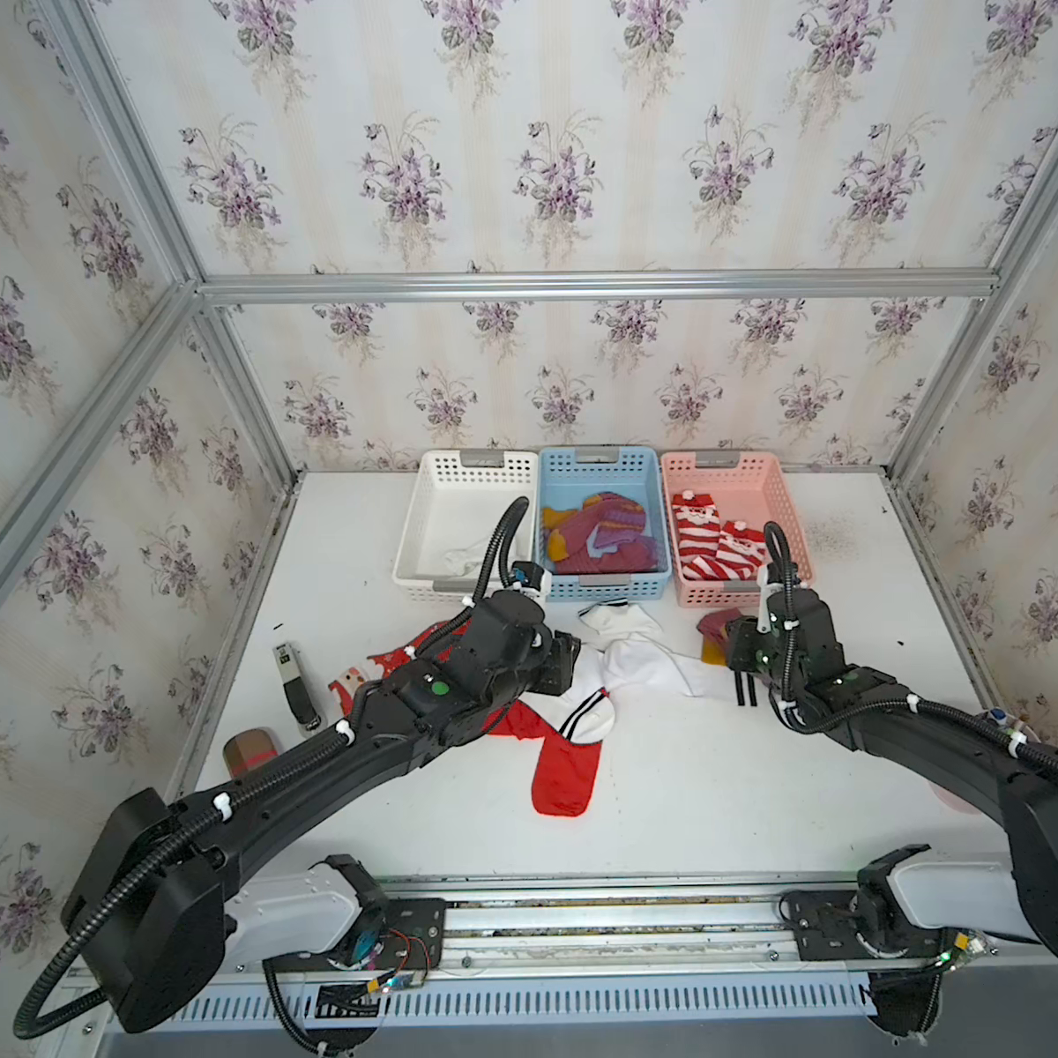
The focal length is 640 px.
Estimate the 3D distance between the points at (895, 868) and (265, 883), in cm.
59.0
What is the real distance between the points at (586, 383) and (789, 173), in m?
0.435
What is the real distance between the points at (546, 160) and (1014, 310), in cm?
72.1
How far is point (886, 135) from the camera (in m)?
0.851
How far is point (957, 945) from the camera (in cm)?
69.8
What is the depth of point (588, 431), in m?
1.197
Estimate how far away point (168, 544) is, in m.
0.915
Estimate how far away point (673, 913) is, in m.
0.760
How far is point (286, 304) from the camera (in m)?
1.002
